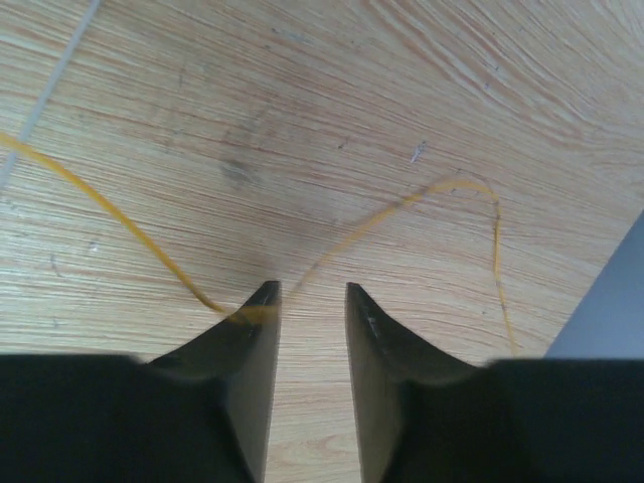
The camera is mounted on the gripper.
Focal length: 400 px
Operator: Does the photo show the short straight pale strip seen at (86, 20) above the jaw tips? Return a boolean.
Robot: True
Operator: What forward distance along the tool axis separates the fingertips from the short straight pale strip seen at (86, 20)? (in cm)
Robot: 1.9
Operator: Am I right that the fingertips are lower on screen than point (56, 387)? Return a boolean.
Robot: False
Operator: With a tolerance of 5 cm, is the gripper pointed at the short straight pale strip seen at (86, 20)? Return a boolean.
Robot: False
